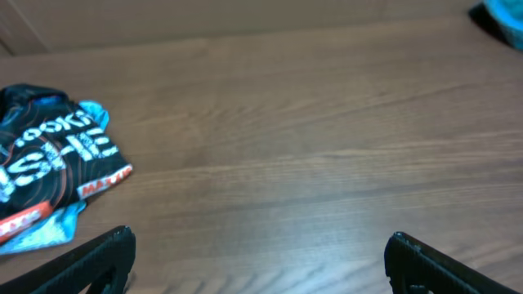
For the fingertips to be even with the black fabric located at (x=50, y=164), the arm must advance 22.4 cm.
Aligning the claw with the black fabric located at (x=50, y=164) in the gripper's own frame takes 27.5 cm left and 9.7 cm down.
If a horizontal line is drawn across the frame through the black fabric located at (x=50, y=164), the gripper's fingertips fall below it.
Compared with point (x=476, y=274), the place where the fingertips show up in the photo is higher.
